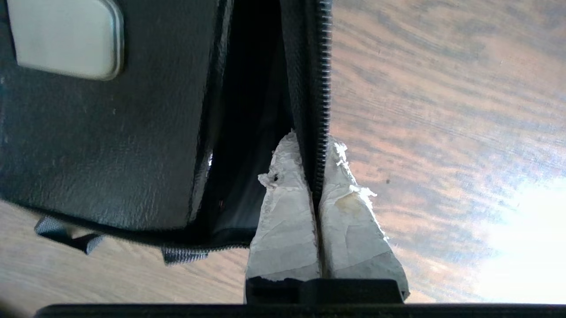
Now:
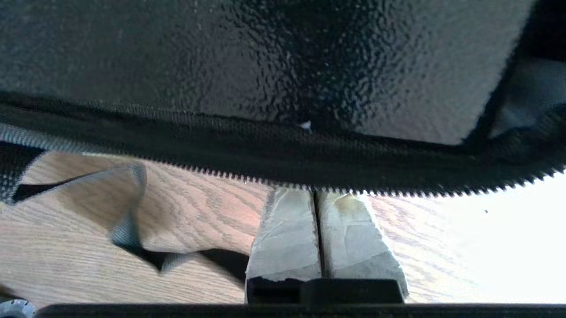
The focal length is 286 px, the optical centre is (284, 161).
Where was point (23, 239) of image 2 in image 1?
out of view
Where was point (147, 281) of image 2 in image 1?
[89, 271]
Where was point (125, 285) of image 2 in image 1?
[71, 274]
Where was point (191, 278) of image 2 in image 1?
[125, 271]
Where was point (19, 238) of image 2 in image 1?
out of view
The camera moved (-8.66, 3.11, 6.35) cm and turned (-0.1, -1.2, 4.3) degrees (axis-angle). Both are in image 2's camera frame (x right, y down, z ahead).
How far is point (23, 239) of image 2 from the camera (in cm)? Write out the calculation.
In image 1: out of view, so can't triangulate
Depth ≈ 29.8 cm
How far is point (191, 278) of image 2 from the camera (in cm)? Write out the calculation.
In image 1: (125, 271)
Lens distortion: small
With the camera's turn undone = (125, 271) rotated by (0.1, 1.2, -4.3) degrees = (141, 280)
Shift in x = 141 − 191 = -50 px
Pixels from centre = 141 − 284 = -143 px
Depth = (focal length × move right − pixels from centre × move ahead) / shift = (286 × (-8.66) − (-143) × 6.35) / (-50) = (-2476.76 − (-908.05)) / (-50) = -1568.71 / (-50) = 31.4 cm
